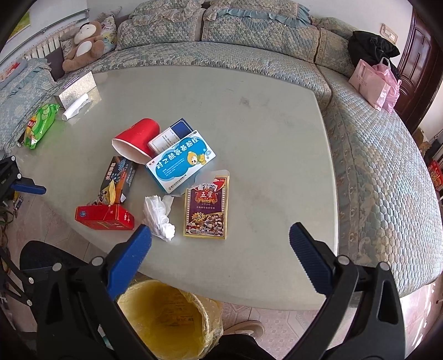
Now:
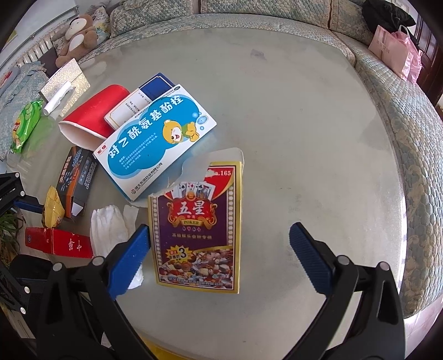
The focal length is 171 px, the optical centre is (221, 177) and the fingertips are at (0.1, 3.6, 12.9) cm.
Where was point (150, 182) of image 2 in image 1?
[179, 184]
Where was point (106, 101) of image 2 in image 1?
[146, 131]
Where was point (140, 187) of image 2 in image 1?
[173, 186]
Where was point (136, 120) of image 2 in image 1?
[173, 149]
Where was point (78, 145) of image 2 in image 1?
[125, 157]
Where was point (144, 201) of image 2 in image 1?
[177, 193]
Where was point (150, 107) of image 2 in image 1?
[180, 142]
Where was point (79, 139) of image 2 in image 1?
[128, 154]
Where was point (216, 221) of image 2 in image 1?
[217, 200]
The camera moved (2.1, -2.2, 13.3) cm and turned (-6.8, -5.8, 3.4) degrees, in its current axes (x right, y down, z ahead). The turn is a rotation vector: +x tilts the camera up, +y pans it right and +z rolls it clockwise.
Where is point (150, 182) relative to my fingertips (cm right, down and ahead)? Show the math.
Match in image 1: (179, 184)
Lens distortion: small
Corrected for the turn = (179, 184) rotated by (6.8, 5.8, -3.4) degrees = (197, 166)
Shift in x = 197 - 150 = 47 px
Pixels from centre = 197 - 221 = -24 px
Depth = (focal length * move right - pixels from centre * move ahead) / shift = (171 * 2.1 - (-24) * 13.3) / 47 = (359.1 - (-319.2)) / 47 = 678.3 / 47 = 14.4 cm
Right of the camera: about -6.4 cm
Down from the camera: about 0.4 cm
From the fingertips = (right, down, depth) - fingertips = (-6.4, 0.4, 14.4) - (0.1, 3.6, 12.9) = (-6.5, -3.2, 1.5) cm
Between the fingers? no
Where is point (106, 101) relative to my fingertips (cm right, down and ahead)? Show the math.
Match in image 1: (146, 131)
Lens distortion: too large to triangulate
Depth: about 15.2 cm
Right of the camera: about -13.7 cm
Down from the camera: about -9.0 cm
From the fingertips = (right, down, depth) - fingertips = (-13.7, -9.0, 15.2) - (0.1, 3.6, 12.9) = (-13.8, -12.6, 2.3) cm
Between the fingers? no
